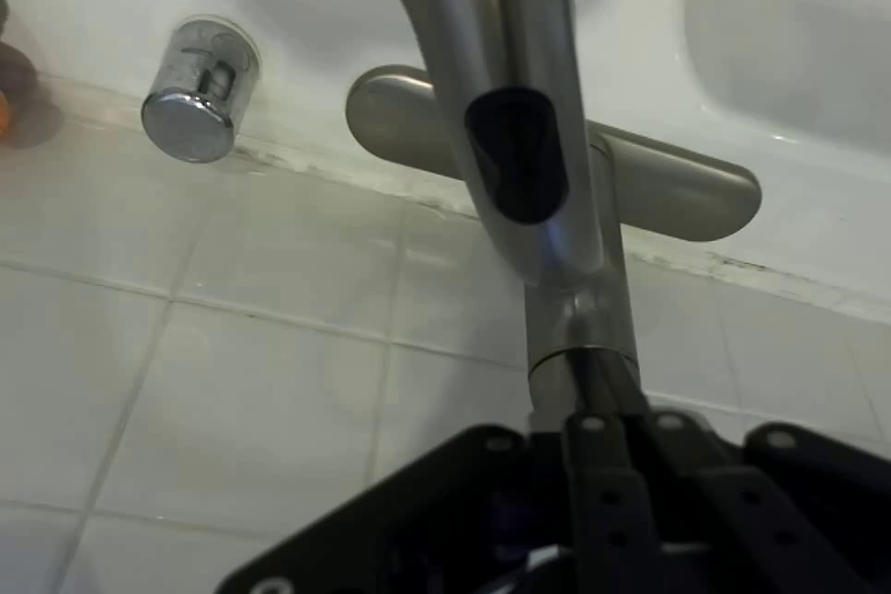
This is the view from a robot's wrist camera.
The chrome cap: how long? In mm, please.
=> 75
